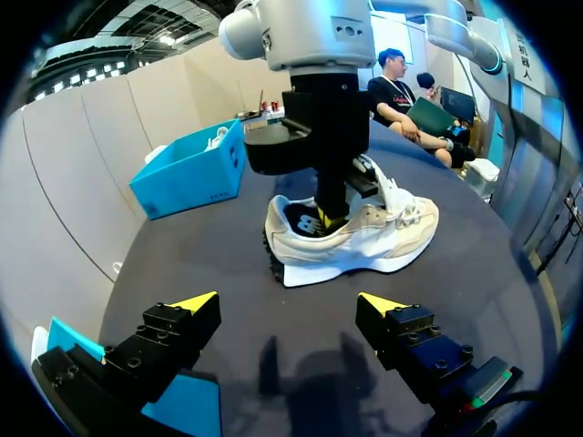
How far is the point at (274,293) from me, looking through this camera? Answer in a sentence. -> As far as I can tell, the point at (274,293) is 26.5 cm from the camera.
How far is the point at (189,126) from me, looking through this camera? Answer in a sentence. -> As far as I can tell, the point at (189,126) is 211.5 cm from the camera.
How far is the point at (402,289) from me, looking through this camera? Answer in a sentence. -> As far as I can tell, the point at (402,289) is 22.9 cm from the camera.
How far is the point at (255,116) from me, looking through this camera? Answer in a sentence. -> As far as I can tell, the point at (255,116) is 158.5 cm from the camera.
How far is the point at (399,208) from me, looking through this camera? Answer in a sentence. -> As far as I can tell, the point at (399,208) is 21.6 cm from the camera.
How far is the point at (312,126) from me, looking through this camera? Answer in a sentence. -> As far as I can tell, the point at (312,126) is 13.8 cm from the camera.
